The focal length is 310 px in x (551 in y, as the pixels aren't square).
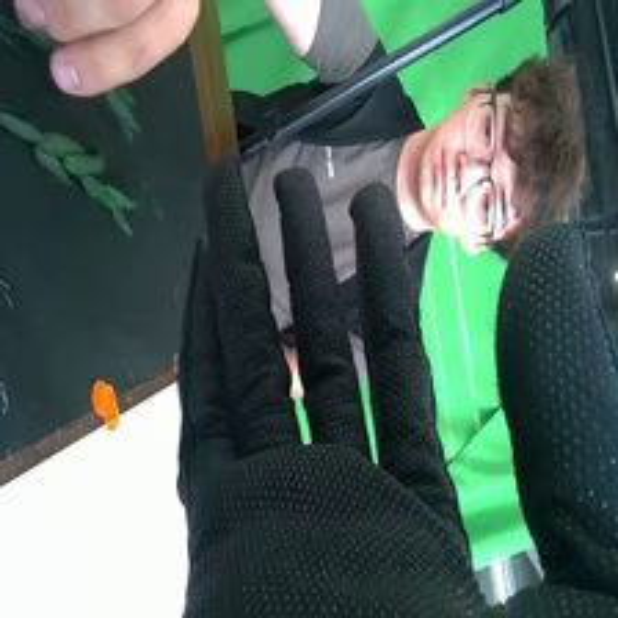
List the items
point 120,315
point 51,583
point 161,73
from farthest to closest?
point 161,73 > point 120,315 > point 51,583

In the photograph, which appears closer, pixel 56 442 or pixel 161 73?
pixel 56 442

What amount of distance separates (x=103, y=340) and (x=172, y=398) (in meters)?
0.07

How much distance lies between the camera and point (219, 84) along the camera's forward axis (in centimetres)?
49.7

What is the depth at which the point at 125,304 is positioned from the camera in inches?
9.45

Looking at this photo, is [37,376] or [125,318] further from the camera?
[125,318]

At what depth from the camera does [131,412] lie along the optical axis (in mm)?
230

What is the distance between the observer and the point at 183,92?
1.237ft

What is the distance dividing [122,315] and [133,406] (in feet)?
0.13

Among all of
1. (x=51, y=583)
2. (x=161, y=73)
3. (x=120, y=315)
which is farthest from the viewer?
(x=161, y=73)

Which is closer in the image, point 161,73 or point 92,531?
point 92,531

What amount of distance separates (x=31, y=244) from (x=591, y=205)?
2634mm

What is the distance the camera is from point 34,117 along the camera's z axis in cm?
18.8

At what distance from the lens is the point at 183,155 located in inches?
14.13

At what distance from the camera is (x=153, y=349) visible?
26.5cm

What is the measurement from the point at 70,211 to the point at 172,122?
16.1 cm

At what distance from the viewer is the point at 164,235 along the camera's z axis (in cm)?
30.3

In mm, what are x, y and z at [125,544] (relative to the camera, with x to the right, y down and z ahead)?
(-126, 91, 209)

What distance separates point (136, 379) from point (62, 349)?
60mm

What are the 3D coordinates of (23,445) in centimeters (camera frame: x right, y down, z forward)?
(-14.8, 4.0, 15.9)

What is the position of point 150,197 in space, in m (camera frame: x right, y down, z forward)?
(-0.151, -0.057, 0.289)

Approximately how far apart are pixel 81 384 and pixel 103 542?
5.7 centimetres

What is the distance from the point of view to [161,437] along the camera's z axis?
0.26 m
